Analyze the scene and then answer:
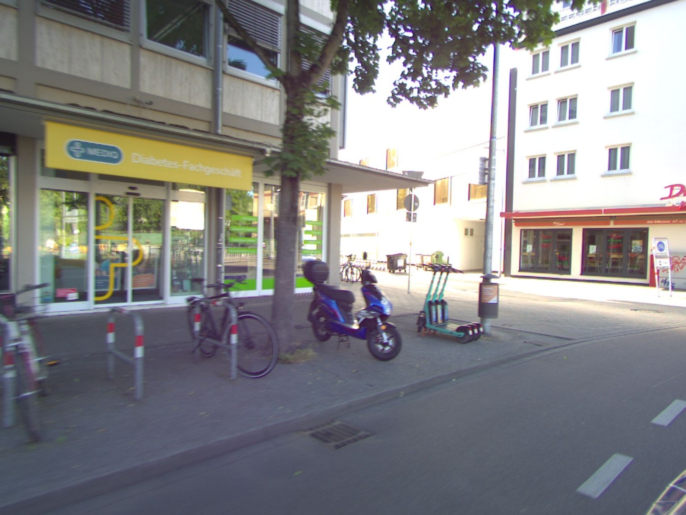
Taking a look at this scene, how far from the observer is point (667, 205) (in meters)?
20.6

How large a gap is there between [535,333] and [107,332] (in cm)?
718

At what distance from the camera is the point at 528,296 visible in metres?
15.6

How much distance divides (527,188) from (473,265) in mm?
9269

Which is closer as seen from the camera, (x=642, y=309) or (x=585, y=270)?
(x=642, y=309)

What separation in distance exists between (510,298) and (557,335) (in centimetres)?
657

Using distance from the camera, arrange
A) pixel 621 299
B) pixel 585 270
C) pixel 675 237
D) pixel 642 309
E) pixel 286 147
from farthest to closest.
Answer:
pixel 585 270 > pixel 675 237 > pixel 621 299 > pixel 642 309 > pixel 286 147

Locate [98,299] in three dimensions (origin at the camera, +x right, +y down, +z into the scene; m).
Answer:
(-4.72, 0.78, 8.56)

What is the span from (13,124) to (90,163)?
1.57 meters

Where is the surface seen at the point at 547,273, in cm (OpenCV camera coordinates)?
(1112, 85, 2577)

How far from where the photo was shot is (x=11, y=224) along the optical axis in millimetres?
7322

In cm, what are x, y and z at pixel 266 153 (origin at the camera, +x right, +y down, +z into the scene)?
(-96, -125, 563)

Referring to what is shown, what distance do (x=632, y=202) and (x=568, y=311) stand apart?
49.1 feet

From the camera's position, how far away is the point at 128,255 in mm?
8816

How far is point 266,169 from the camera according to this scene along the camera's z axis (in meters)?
5.63

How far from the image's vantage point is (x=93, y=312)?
791 centimetres

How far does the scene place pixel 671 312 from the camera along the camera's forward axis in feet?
38.1

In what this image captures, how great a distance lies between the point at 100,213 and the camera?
13.5 metres

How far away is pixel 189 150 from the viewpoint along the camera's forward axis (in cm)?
784

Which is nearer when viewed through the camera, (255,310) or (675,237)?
(255,310)

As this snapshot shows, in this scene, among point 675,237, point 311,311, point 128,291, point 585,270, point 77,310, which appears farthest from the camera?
point 585,270

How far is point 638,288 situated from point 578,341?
14117 millimetres

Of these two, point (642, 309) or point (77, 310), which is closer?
point (77, 310)
